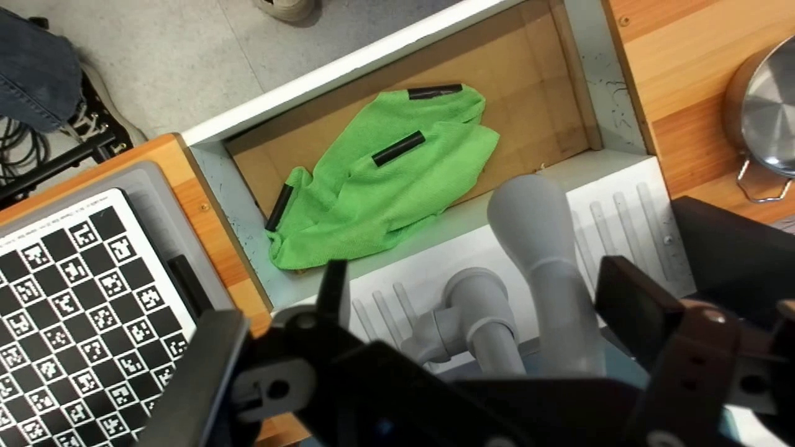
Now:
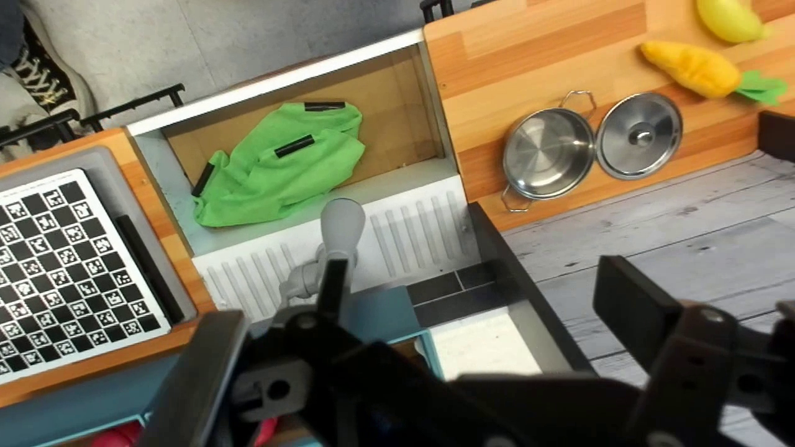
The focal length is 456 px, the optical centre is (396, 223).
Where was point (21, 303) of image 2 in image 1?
[45, 390]
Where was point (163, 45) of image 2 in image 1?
[223, 88]
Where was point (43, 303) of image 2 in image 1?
[74, 390]
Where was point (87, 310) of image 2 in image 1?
[131, 397]
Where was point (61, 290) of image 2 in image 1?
[96, 369]
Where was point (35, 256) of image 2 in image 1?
[61, 320]
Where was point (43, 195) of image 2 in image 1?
[70, 230]
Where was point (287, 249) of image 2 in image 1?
[402, 290]
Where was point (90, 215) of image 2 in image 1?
[133, 254]
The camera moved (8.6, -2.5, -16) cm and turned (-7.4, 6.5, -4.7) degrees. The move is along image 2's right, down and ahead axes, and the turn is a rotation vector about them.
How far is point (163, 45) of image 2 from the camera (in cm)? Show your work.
In image 1: (223, 88)
Lens distortion: small
With the camera's turn undone = (223, 88) rotated by (7.4, -6.5, 4.7) degrees = (166, -6)
Parallax in y = -6 - 45 = -51 px
Pixels from centre = -6 - 223 = -229 px
Depth = (focal length * move down - pixels from centre * move ahead) / parallax = (456 * (-2.5) - (-229) * (-16)) / (-51) = (-1140 - 3664) / (-51) = -4804 / (-51) = 94.2 cm
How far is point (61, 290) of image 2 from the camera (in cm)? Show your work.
In image 1: (96, 369)
Lens distortion: small
With the camera's turn undone = (96, 369) rotated by (7.4, -6.5, 4.7) degrees = (17, 288)
Parallax in x = 17 - 61 = -44 px
Pixels from centre = 17 - 396 = -379 px
Depth = (focal length * move right - pixels from centre * move ahead) / parallax = (456 * 8.6 - (-379) * (-16)) / (-44) = (3921.6 - 6064) / (-44) = -2142.4 / (-44) = 48.7 cm
